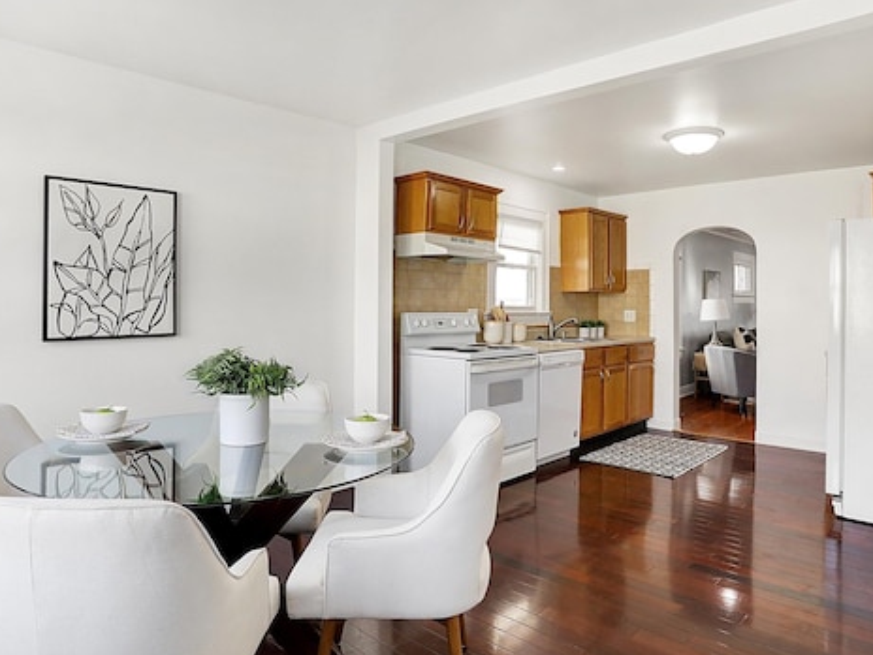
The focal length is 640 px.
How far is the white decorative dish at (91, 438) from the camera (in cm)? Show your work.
Edges: (56, 436), (145, 430)
Physical size ≈ 30.9 cm
Size in pixels = √((145 - 56)² + (436 - 430)²) = 89 px
Distance from the camera = focal length × physical size / size in pixels = 640 × 30.9 / 89 = 222.2 cm
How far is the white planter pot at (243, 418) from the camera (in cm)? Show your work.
Edges: (243, 394), (243, 447)
Physical size ≈ 17.9 cm
Size in pixels = 447 - 394 = 53 px
Distance from the camera = focal length × physical size / size in pixels = 640 × 17.9 / 53 = 216.2 cm
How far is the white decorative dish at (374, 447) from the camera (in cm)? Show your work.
Edges: (323, 443), (409, 437)
Physical size ≈ 29.6 cm
Size in pixels = √((409 - 323)² + (443 - 437)²) = 86 px
Distance from the camera = focal length × physical size / size in pixels = 640 × 29.6 / 86 = 220.3 cm
